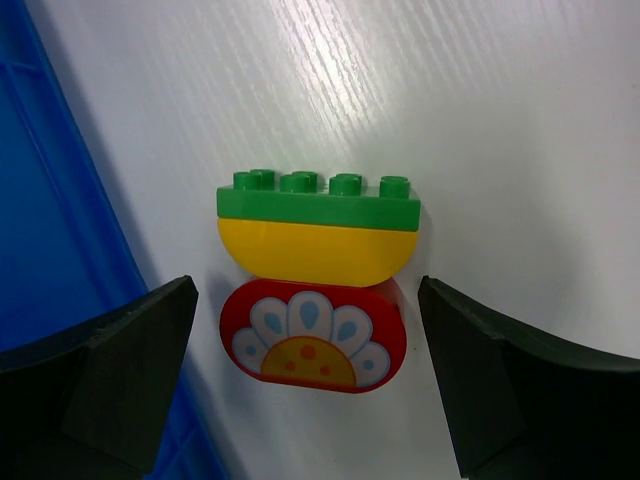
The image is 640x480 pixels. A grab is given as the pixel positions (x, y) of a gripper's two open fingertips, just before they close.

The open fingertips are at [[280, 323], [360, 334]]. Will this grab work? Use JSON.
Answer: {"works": false, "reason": "too_narrow"}

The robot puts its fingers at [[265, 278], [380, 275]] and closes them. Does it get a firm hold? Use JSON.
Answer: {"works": false, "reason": "too_narrow"}

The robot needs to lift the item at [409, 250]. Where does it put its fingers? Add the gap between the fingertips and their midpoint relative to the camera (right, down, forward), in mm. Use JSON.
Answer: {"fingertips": [[217, 261], [438, 277]], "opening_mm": 85, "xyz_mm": [0, 11, 149]}

